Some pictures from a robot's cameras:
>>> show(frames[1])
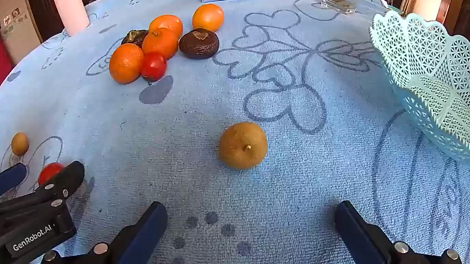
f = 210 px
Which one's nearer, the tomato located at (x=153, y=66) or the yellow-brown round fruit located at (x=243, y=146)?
The yellow-brown round fruit.
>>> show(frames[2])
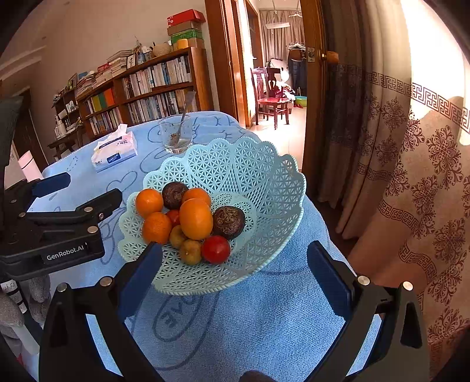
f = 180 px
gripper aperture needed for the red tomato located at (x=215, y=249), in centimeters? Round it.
3 centimetres.
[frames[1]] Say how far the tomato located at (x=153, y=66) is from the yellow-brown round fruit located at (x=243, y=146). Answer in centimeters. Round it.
12 centimetres.
